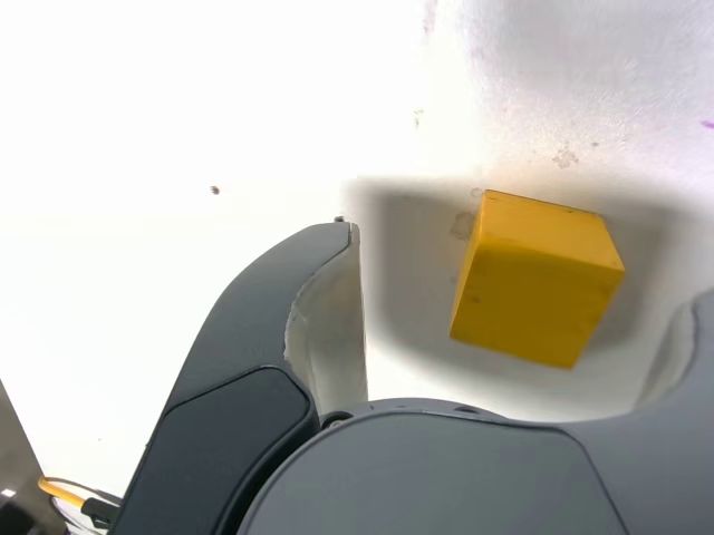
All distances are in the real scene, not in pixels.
The distance separating the spot at pixel column 512, row 83 and the spot at pixel column 623, row 192 is roughly 53 mm.
The distance separating the yellow cube located at column 536, row 279 and the spot at pixel column 259, row 407 is roughly 89 mm.
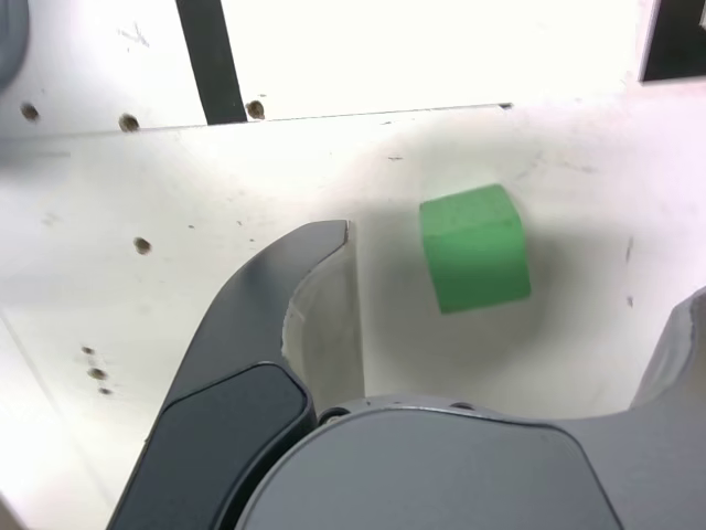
The distance separating the green cube located at column 474, row 248 and the white table located at column 100, row 287 is roughly 219 mm.
The distance separating the spot at pixel column 592, row 40 and the spot at pixel column 29, row 287 is roughly 329 mm.
